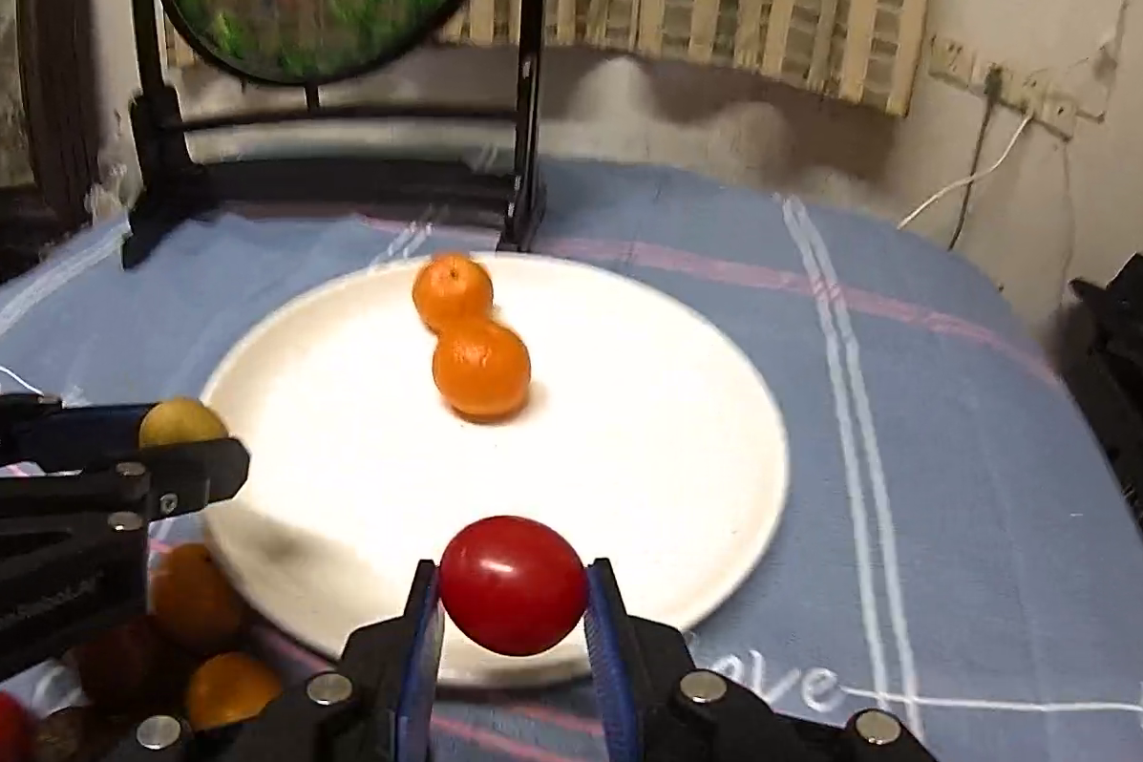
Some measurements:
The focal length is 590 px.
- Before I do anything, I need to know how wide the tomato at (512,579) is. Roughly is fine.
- approx. 0.03 m
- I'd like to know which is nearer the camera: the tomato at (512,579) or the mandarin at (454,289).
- the tomato
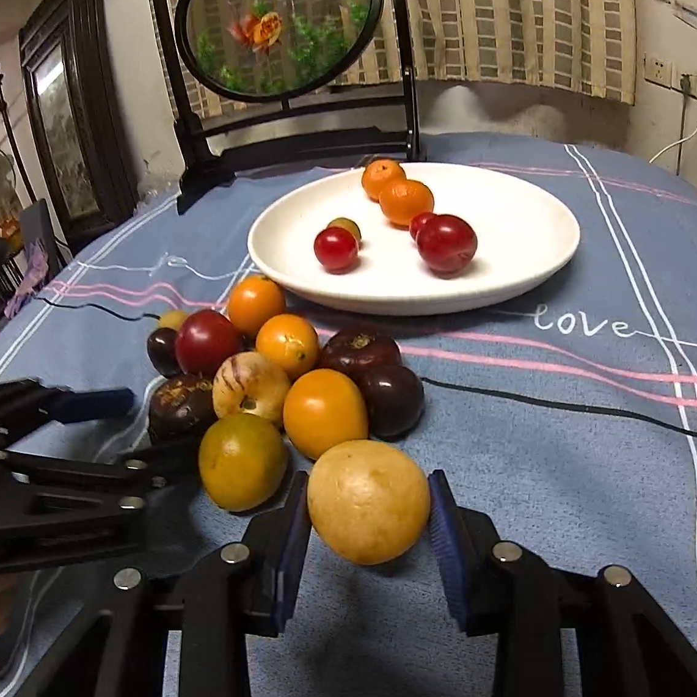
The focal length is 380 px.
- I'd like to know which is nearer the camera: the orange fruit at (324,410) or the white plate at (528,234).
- the orange fruit
